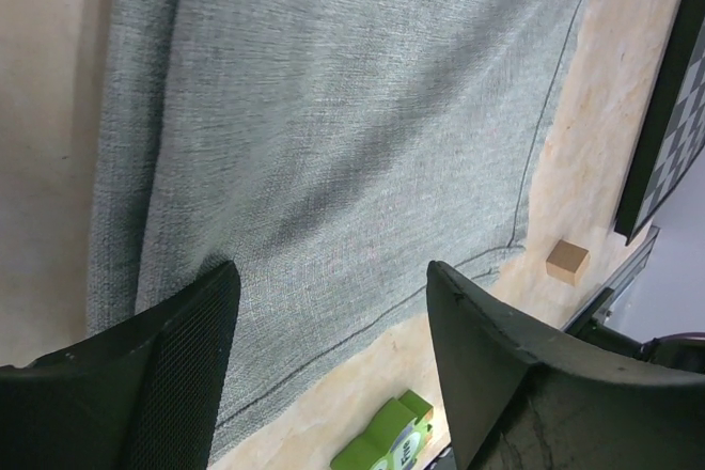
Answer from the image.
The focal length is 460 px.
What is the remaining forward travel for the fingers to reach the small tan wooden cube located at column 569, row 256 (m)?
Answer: 0.14 m
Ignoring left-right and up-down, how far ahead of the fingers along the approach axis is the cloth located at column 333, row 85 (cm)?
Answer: 5 cm
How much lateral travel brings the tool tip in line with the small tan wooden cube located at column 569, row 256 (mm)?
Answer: right by 202 mm
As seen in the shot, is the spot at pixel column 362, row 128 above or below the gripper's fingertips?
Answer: above
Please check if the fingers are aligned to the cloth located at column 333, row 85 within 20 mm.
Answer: no
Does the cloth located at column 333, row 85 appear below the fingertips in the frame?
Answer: no
